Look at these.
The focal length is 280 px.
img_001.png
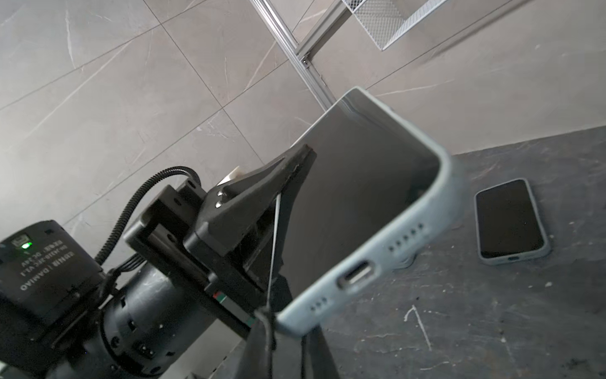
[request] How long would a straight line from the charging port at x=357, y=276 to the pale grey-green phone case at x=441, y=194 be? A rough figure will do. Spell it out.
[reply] Three centimetres.
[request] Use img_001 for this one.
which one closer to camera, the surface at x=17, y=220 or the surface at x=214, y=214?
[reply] The surface at x=214, y=214.
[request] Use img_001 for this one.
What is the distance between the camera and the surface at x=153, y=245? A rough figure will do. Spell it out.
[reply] Fourteen centimetres.
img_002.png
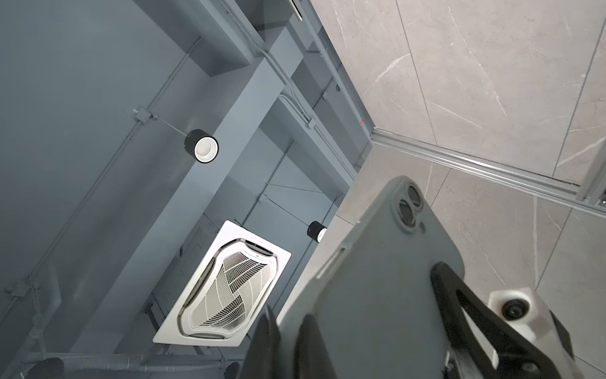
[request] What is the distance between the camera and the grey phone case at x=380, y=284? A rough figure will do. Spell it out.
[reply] Thirteen centimetres.
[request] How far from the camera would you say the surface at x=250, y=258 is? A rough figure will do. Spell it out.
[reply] Two hundred thirty-six centimetres.
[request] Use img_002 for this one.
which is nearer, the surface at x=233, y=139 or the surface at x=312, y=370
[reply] The surface at x=312, y=370.
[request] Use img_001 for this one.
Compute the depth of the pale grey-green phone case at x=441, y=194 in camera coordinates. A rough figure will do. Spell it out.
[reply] Eight centimetres.
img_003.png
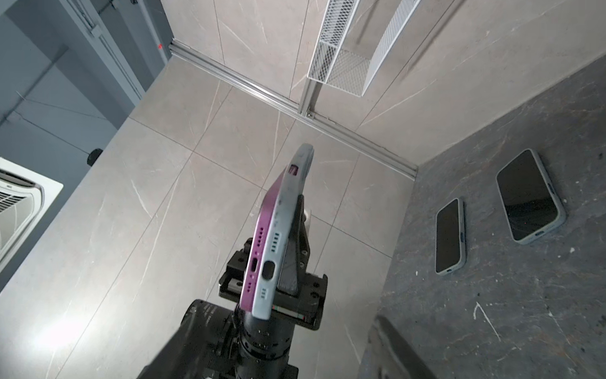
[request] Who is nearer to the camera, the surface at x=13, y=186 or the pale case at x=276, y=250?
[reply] The pale case at x=276, y=250.
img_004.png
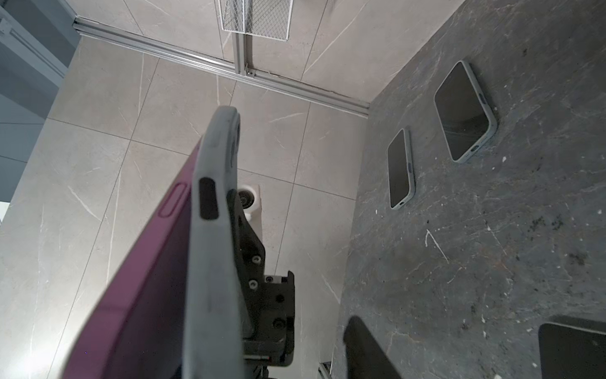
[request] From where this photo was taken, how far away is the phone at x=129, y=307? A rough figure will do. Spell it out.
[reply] Six centimetres.
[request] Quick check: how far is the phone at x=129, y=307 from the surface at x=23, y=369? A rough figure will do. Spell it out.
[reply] Ninety-nine centimetres.
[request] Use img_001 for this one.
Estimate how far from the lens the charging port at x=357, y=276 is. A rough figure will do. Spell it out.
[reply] Eight centimetres.
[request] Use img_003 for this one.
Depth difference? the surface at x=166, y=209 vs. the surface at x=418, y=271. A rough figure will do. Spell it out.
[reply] Sixteen centimetres.
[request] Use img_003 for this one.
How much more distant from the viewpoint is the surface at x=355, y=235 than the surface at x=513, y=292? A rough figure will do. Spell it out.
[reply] Forty-nine centimetres.
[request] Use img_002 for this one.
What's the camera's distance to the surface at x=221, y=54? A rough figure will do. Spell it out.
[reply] Two hundred thirty centimetres.
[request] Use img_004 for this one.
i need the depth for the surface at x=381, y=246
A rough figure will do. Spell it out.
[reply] Sixty centimetres.
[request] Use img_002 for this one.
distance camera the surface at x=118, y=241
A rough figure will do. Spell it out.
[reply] Two hundred six centimetres.
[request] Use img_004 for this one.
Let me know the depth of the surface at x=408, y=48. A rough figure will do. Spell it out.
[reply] Sixty-five centimetres.
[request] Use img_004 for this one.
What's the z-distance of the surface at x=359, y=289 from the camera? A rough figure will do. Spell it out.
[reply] Sixty-six centimetres.
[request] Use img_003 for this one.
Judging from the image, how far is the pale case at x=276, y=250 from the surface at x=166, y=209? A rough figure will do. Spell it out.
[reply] Eighty centimetres.
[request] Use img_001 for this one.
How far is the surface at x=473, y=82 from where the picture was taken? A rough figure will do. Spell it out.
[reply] Fifty-six centimetres.
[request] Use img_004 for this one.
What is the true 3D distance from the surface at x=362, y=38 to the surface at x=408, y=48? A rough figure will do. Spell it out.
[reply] Eleven centimetres.
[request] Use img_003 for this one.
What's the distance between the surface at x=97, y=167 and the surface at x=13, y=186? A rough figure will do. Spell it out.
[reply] One hundred sixty-two centimetres.
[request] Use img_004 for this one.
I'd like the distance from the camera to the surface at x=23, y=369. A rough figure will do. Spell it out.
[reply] Sixty-eight centimetres.
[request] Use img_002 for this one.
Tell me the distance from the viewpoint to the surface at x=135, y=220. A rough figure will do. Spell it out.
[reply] Two hundred seven centimetres.
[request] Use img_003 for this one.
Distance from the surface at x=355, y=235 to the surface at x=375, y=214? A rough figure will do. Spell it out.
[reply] Ten centimetres.
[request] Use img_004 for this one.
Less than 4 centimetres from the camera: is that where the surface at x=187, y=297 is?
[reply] No.
